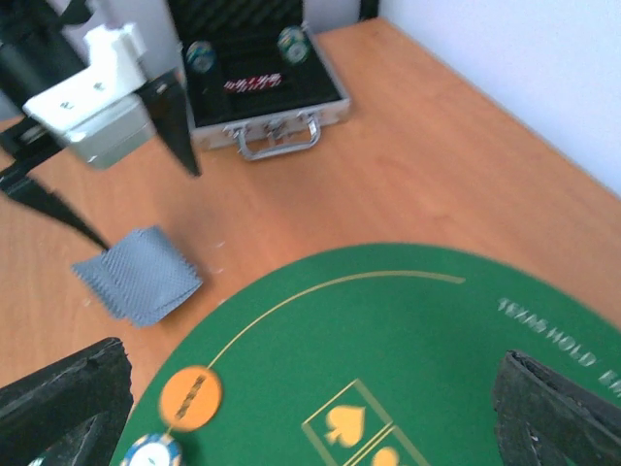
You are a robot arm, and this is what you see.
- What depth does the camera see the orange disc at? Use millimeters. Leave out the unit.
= 307
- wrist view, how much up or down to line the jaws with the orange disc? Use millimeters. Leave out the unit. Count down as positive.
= 190
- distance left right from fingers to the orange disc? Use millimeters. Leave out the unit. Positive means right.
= -101
